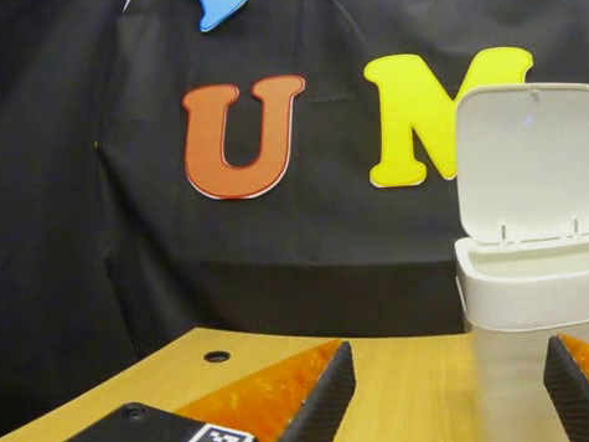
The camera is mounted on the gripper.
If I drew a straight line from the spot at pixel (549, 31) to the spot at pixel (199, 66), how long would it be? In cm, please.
77.3
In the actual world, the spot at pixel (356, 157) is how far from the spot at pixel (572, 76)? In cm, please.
47.2
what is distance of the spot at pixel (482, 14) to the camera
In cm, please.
63.9
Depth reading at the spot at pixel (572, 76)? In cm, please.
57.8
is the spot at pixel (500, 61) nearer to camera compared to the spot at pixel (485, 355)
no
